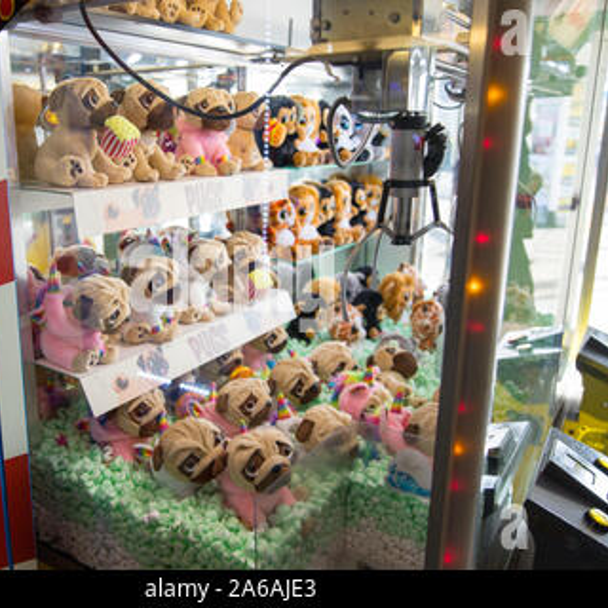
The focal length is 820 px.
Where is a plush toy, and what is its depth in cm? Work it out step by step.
Location: (78, 137)
Opposite edges: (76, 78), (80, 187)
Size in the image = √((80 − 76)² + (187 − 78)²) = 109 px
Physical size ≈ 20.1 cm
Depth = focal length × physical size / size in the image = 820 × 20.1 / 109 = 151.2 cm
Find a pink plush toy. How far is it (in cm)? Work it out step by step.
Location: (80, 320)
Opposite edges: (50, 360), (113, 278)
Size in the image = √((113 − 50)² + (360 − 278)²) = 103 px
Physical size ≈ 19.9 cm
Depth = focal length × physical size / size in the image = 820 × 19.9 / 103 = 158.4 cm
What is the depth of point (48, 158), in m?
1.502
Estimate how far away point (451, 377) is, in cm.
91.2
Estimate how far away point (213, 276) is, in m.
1.931
